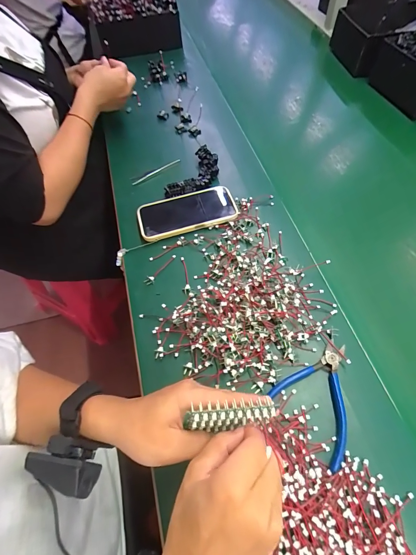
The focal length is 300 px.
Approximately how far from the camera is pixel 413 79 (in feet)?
2.165

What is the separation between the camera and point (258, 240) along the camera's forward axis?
1.630 ft

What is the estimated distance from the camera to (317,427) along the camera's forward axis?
35.1cm

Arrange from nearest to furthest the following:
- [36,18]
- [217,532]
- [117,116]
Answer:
[217,532]
[117,116]
[36,18]

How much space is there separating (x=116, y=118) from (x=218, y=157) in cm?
26.1

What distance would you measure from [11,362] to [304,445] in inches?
13.42

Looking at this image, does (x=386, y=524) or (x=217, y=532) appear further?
(x=386, y=524)

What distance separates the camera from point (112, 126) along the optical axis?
65.7 centimetres

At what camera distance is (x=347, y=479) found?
31.9 cm

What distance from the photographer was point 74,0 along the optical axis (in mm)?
1016

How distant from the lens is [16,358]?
0.337m

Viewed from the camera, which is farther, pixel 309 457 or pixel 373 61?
pixel 373 61

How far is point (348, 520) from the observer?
0.986 feet

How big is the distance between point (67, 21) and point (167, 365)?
4.630 ft

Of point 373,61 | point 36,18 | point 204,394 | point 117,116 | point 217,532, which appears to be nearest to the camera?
point 217,532

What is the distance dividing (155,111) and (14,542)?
30.60 inches

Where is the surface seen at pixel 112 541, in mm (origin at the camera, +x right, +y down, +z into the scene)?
(-126, 346, 391)

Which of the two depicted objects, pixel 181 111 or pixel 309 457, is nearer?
pixel 309 457

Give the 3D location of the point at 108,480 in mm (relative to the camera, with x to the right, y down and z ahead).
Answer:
(-147, 300, 439)

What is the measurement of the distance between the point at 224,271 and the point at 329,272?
1.081 metres

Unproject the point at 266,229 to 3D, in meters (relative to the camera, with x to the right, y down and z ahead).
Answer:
(0.100, -0.082, 0.508)

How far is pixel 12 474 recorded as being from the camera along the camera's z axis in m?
0.300

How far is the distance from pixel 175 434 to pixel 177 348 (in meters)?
0.150
